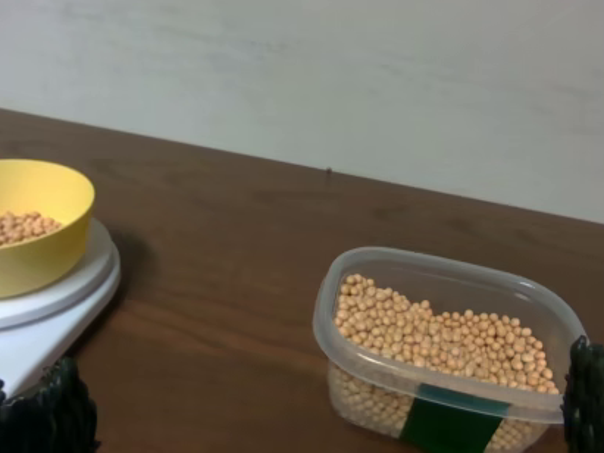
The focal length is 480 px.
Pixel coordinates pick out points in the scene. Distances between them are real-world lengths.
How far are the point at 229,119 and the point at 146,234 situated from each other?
0.748ft

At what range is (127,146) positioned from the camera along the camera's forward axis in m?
0.61

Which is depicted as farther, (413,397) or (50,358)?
(50,358)

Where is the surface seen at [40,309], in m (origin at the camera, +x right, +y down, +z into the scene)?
(-0.163, 0.052, 0.300)

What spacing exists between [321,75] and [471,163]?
8.39 inches

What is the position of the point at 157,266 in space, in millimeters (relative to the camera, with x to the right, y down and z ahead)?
(-122, 34, 409)

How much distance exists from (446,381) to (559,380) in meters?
0.09

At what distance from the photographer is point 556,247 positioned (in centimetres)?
52.2

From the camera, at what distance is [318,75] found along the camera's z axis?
571mm

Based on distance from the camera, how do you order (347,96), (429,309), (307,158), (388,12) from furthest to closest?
1. (307,158)
2. (347,96)
3. (388,12)
4. (429,309)

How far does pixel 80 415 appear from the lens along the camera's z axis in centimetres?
9.1

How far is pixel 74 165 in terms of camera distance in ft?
1.81

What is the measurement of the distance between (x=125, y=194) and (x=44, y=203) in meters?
0.15

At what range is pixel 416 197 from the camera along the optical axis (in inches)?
23.19

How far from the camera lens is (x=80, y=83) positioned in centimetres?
63.2

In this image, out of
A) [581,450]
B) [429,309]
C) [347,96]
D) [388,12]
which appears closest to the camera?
[581,450]

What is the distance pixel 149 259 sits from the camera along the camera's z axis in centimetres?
41.6

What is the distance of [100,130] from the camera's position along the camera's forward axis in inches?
25.68

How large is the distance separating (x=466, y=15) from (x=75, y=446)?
1.798ft

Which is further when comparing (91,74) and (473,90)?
(91,74)

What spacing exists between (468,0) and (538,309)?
357mm

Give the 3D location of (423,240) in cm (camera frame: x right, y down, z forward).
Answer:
(12.9, 1.5, 50.1)

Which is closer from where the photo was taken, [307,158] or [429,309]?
[429,309]
